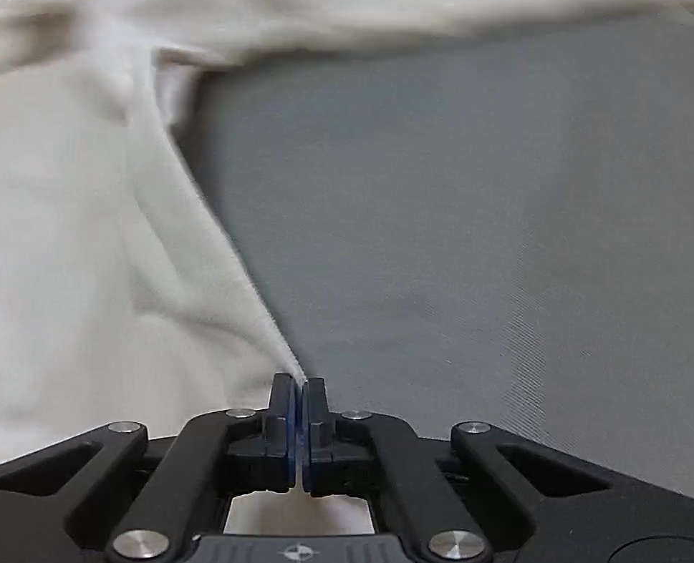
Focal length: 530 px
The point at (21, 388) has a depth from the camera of 201 mm.
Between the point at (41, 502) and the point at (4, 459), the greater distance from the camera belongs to the point at (4, 459).
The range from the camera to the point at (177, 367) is 189 mm.
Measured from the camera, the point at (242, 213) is 244 mm away.
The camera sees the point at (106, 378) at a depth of 206 mm.
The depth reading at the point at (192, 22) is 301 mm.
